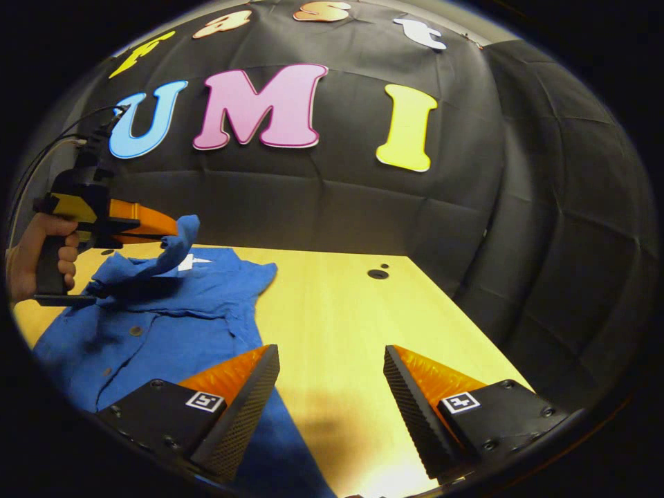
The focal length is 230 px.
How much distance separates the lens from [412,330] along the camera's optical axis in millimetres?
318

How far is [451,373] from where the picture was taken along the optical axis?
8.7cm

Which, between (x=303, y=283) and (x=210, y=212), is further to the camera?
(x=210, y=212)

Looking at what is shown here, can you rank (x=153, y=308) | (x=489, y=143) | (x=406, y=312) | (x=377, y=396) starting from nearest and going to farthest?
(x=377, y=396) → (x=153, y=308) → (x=406, y=312) → (x=489, y=143)

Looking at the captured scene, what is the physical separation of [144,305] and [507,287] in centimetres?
95.7

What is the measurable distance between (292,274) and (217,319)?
22.8 cm

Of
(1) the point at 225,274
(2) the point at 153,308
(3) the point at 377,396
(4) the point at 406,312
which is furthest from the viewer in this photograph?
(1) the point at 225,274

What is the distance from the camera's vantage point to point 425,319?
0.349 meters

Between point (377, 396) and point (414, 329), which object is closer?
point (377, 396)

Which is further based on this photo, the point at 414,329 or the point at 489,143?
the point at 489,143

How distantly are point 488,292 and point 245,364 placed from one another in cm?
80.1

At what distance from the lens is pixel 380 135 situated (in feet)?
1.620

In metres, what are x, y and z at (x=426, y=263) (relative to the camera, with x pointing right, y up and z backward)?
(0.324, -0.056, -0.708)

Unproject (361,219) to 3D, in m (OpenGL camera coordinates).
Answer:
(0.083, 0.094, -0.616)

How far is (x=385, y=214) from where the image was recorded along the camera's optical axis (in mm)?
611

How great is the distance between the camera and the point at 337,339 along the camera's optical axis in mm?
291

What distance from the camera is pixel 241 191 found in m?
0.549

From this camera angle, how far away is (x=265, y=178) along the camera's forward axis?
0.536m

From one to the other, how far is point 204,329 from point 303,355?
0.500 ft

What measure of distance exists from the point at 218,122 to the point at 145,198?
1.230 feet

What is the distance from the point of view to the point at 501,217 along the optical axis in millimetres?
585

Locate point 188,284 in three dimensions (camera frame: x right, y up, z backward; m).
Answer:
(-0.283, -0.078, -0.364)

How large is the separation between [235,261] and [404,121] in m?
0.601
